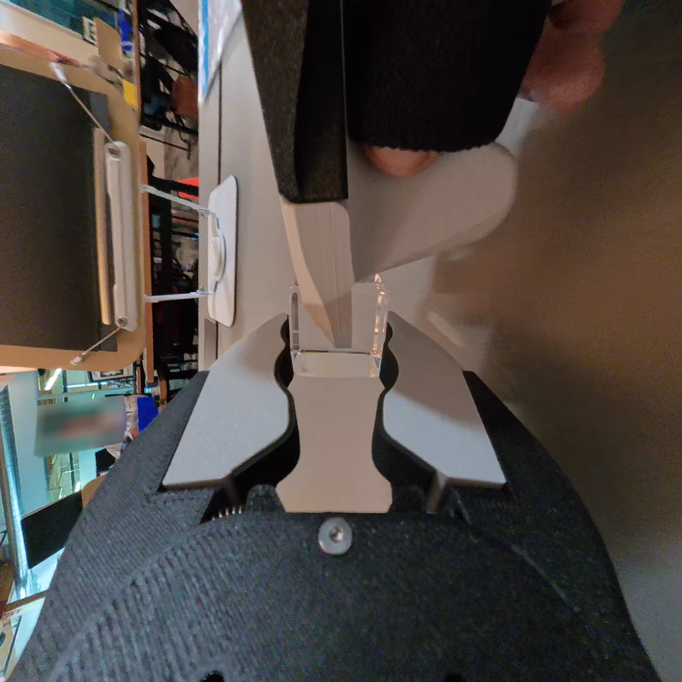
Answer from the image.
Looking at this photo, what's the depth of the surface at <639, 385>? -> about 3.8 inches
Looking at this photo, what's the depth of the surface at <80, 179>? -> about 12.4 inches
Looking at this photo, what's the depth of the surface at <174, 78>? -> about 150.1 inches
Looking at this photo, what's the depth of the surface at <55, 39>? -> about 166.4 inches
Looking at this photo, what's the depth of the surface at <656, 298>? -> about 3.6 inches
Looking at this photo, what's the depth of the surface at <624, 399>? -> about 3.9 inches
